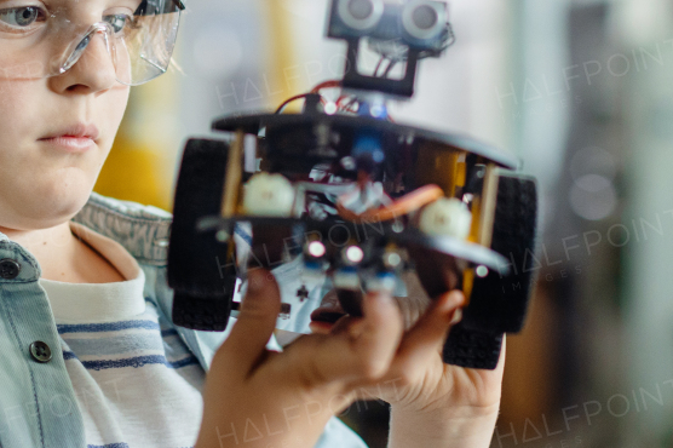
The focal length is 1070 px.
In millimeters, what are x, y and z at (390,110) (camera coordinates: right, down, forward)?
(31, -67, 633)

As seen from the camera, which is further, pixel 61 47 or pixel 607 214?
pixel 607 214

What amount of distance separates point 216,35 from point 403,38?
3.96 metres

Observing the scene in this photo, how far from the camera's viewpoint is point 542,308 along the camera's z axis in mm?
4318

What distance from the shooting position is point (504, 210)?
2.00 ft

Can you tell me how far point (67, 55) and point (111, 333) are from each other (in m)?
0.20

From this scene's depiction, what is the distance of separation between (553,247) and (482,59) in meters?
1.15

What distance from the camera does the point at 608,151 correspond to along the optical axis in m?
4.16

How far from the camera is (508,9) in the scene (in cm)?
507

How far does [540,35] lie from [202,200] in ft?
15.2

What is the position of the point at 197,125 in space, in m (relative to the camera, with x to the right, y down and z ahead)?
(-0.59, -0.42, 4.52)

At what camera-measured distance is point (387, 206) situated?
58cm

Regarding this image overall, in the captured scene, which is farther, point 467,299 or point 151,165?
point 151,165

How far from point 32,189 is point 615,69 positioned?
3.78m

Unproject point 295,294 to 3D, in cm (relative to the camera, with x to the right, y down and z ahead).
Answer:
(-2, 4, 61)

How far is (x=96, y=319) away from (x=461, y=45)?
174 inches

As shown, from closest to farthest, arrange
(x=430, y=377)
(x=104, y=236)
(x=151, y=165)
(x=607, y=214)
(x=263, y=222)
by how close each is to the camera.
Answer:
(x=263, y=222), (x=430, y=377), (x=104, y=236), (x=151, y=165), (x=607, y=214)

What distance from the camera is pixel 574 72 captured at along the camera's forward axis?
4480 millimetres

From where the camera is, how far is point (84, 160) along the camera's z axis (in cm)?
65

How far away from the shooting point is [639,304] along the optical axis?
4104 mm

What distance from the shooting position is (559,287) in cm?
439

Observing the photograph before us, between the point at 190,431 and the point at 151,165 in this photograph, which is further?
the point at 151,165

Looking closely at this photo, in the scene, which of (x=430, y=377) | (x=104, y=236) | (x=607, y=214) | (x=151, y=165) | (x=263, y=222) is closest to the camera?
(x=263, y=222)
